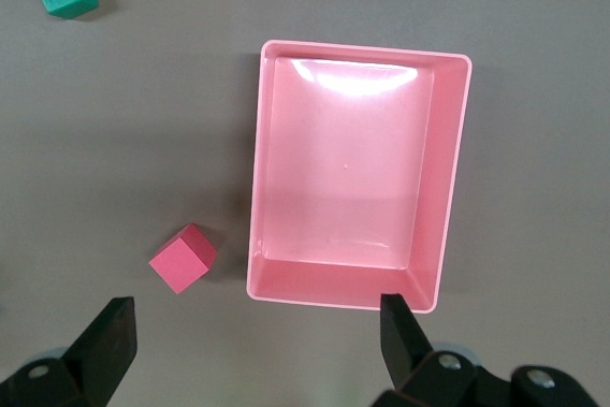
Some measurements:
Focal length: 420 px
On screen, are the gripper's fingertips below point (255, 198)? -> yes
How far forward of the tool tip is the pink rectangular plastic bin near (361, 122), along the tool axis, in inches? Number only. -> 16.7
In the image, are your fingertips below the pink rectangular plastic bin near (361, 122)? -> yes
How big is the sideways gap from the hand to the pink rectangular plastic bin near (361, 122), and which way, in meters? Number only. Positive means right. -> 0.120
